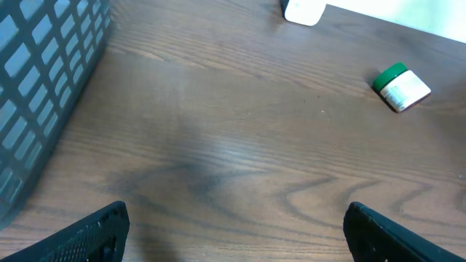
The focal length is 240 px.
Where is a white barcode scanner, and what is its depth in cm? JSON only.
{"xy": [303, 11], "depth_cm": 53.2}
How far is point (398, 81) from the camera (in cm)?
47.3
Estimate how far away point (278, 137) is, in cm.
37.6
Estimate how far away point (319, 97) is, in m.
0.451
